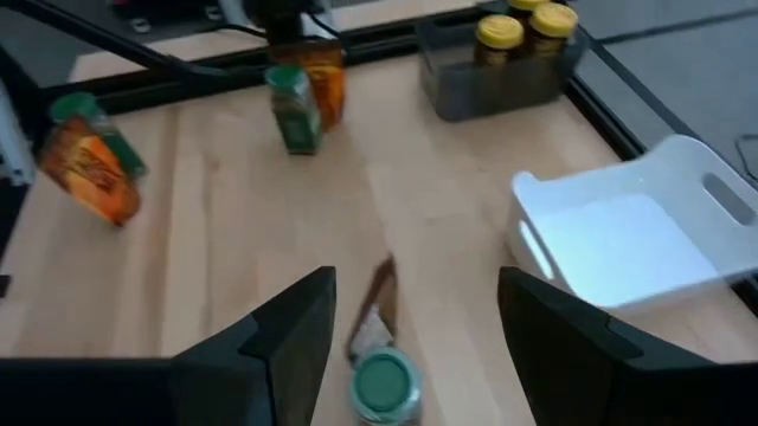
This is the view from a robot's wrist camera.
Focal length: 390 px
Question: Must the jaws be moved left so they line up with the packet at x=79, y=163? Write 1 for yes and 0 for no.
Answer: 1

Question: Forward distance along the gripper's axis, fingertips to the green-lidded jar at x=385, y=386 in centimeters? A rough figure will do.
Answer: ~8 cm.

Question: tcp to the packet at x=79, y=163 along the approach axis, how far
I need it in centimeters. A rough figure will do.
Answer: ~29 cm.

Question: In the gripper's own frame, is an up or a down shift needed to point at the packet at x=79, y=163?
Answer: Down.

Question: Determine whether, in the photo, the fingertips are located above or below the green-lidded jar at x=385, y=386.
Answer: Above.

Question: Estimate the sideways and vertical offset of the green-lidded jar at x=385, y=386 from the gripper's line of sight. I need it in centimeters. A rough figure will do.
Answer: Left by 1 cm and down by 12 cm.

